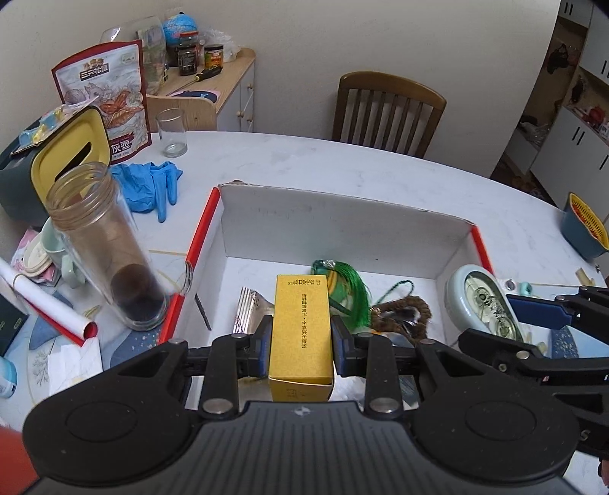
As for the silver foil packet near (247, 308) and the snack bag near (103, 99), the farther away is the snack bag.
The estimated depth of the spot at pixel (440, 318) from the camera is 31.7 centimeters.
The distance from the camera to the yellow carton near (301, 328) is 13.7 centimeters.
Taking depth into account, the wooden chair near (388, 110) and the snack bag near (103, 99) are 104.5 centimeters apart.
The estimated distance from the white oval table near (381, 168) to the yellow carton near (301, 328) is 44.3 centimeters.
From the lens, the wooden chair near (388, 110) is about 104.4 centimeters away.
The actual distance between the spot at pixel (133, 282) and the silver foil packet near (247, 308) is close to 10.7 centimeters.
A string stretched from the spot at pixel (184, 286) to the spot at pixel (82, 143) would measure 34.0 centimeters.
